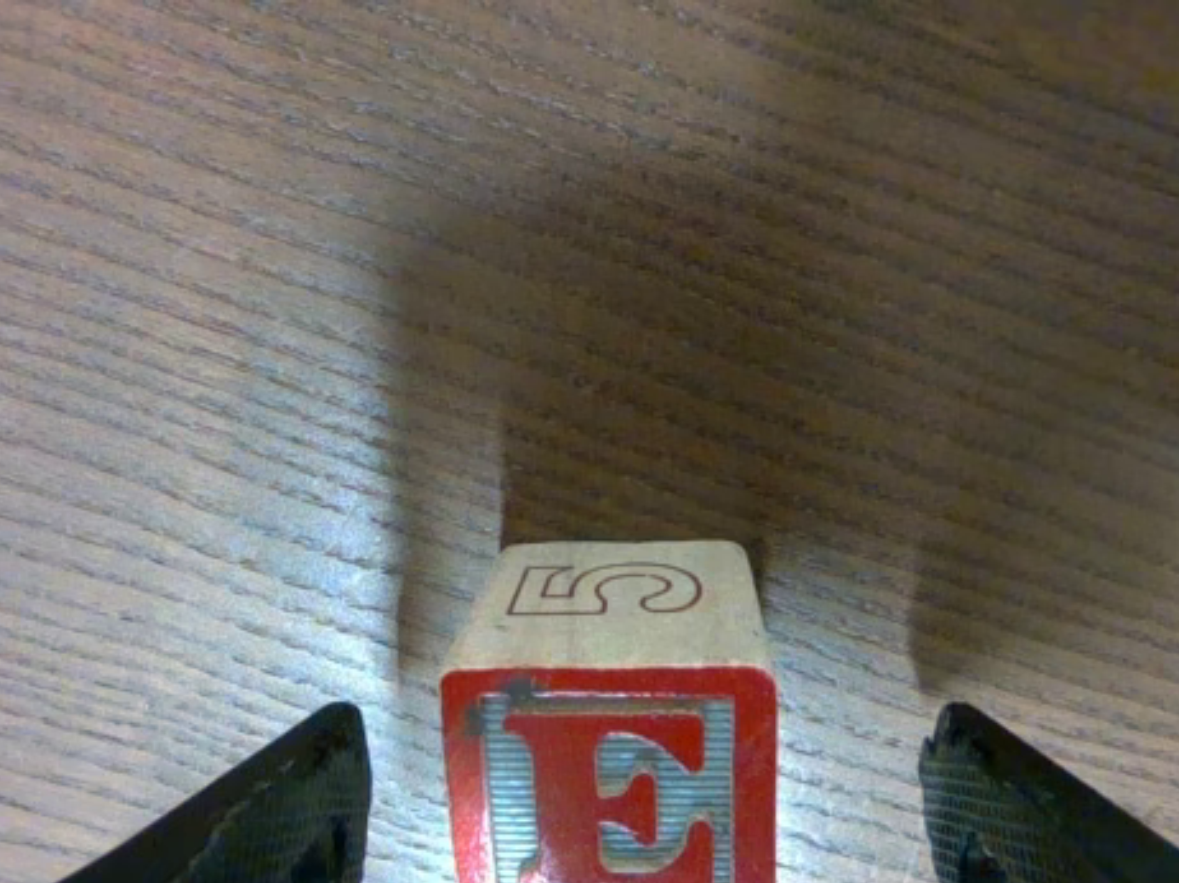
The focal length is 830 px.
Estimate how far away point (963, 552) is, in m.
0.10
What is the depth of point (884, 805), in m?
0.11
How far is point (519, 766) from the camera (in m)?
0.07
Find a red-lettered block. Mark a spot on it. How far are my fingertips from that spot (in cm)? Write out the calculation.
Where the fingertips would meet: at (631, 753), depth ≈ 9.5 cm
Red-lettered block: at (608, 687), depth ≈ 7.2 cm
Ahead = object depth - fingertip depth = 7.2 - 9.5 = -2.3 cm
Right of the fingertips ≈ -0.2 cm
Down from the fingertips ≈ -1.4 cm
Total distance = √(ahead² + right² + down²) = √((-2.3)² + (-0.2)² + (-1.4)²) = 2.7 cm
